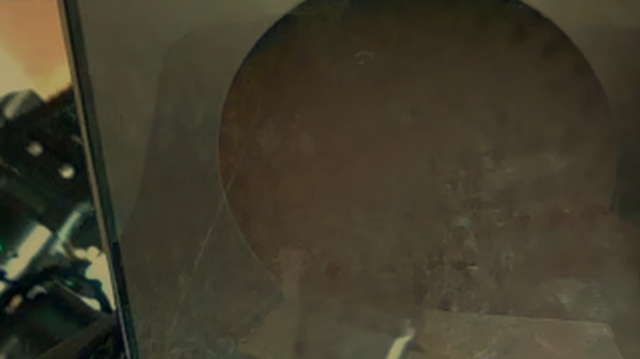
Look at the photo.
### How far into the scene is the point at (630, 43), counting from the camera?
6.4 cm.

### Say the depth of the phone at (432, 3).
6.6 cm.

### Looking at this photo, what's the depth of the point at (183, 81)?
7.4 cm.

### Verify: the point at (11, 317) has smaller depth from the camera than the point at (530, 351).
No.

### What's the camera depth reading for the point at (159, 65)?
7.4 cm.

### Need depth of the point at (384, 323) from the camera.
8.5 cm.

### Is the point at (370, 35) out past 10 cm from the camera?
No.

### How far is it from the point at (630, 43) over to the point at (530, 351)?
4.2 cm.

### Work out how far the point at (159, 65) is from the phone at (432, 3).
3.1 cm.

